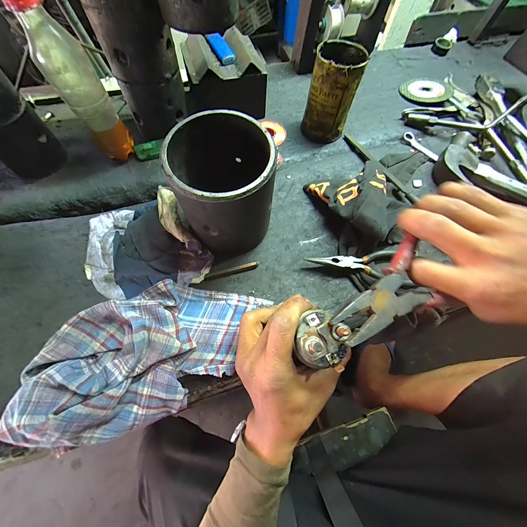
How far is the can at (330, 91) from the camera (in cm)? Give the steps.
Edges: (348, 40), (311, 141)
Real size: about 17.4 cm
Apparent size = sqrt((348 - 311)^2 + (141 - 40)^2) = 108 px
Focal length: about 230 px
Depth = focal length * real size / apparent size = 230 * 17.4 / 108 = 37.1 cm
